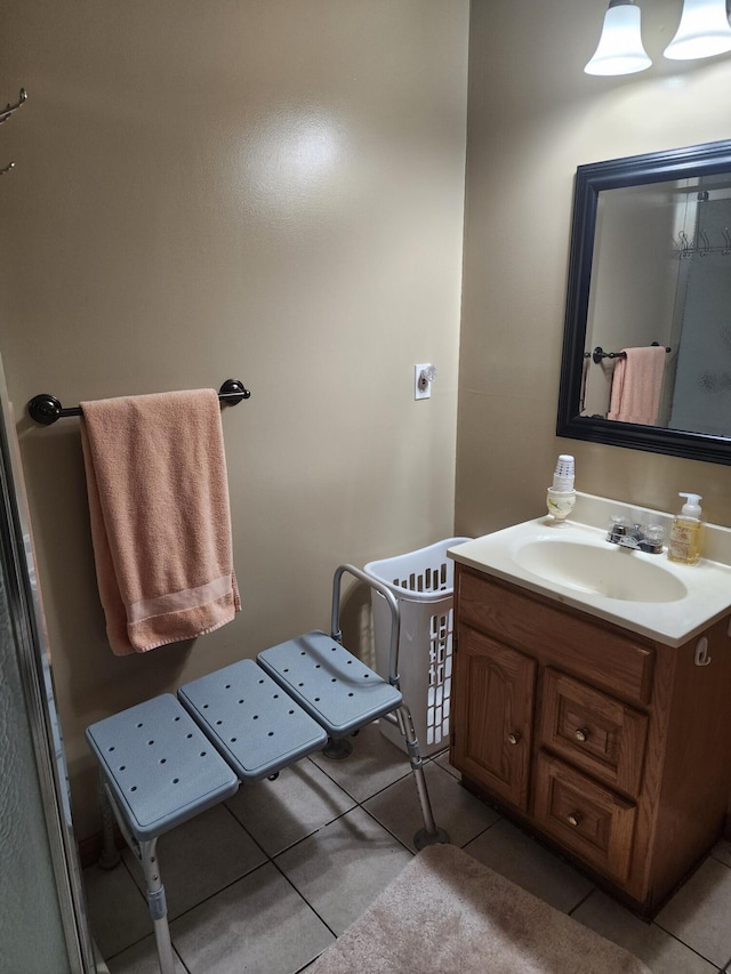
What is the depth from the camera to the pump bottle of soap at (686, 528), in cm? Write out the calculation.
Edges: (691, 493), (682, 564)
Physical size parallel to the image plane ≈ 16.9 cm
Apparent size = √((691 - 682)² + (564 - 493)²) = 72 px
Focal length ≈ 650 px
Distance from the camera = focal length × physical size / apparent size = 650 × 16.9 / 72 = 152.6 cm
